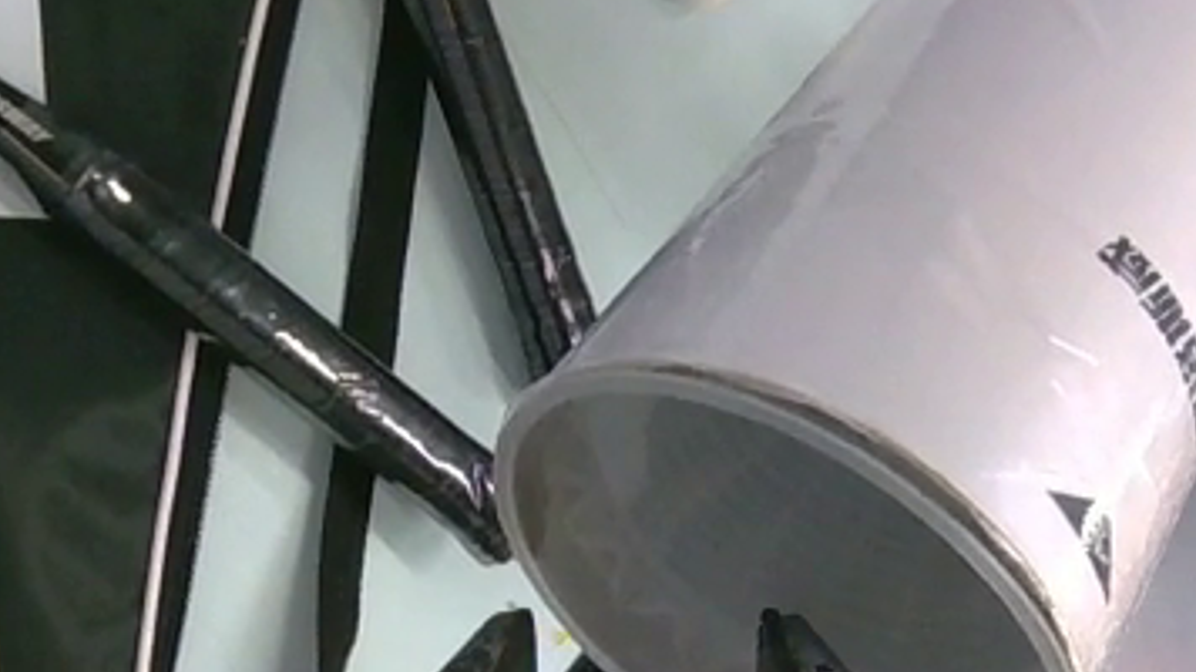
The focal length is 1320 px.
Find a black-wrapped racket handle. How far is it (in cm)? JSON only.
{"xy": [82, 183], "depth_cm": 32.5}
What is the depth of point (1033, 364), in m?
0.122
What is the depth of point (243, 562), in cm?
37.9
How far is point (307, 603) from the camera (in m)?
0.392
